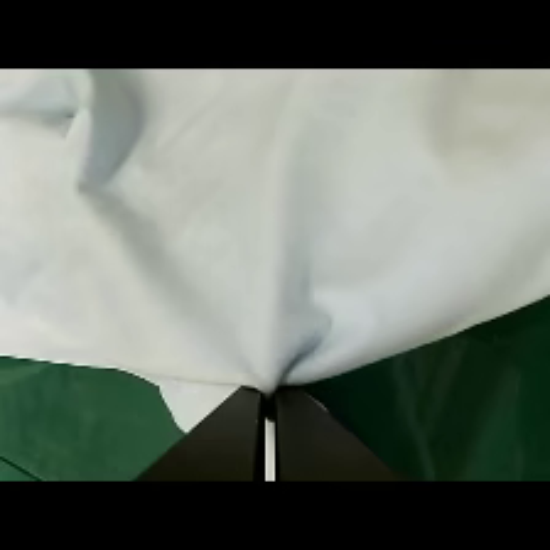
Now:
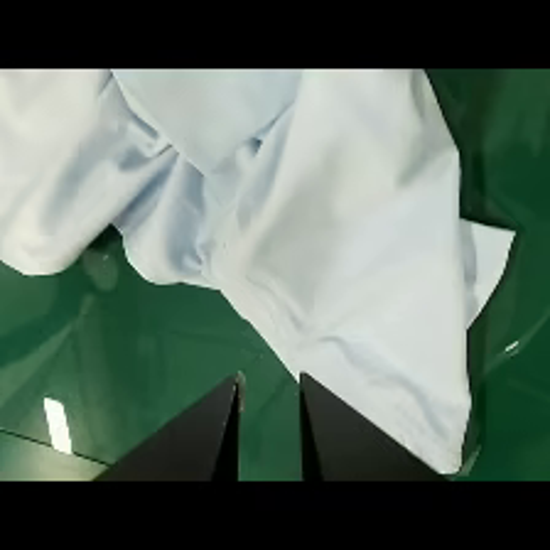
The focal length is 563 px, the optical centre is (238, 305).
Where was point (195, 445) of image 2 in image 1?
on the gripper
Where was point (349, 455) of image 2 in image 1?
on the gripper
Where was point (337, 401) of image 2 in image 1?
on the gripper
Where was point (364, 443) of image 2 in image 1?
on the gripper
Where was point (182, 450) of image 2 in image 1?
on the gripper
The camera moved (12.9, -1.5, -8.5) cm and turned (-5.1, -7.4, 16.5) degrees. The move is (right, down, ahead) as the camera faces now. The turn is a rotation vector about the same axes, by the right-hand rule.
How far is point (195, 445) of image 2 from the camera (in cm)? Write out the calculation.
Same point in image 1: it moves with the camera, so can't triangulate
Estimated depth ≈ 11.8 cm
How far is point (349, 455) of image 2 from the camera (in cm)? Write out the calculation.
Same point in image 1: it moves with the camera, so can't triangulate
Estimated depth ≈ 11.2 cm
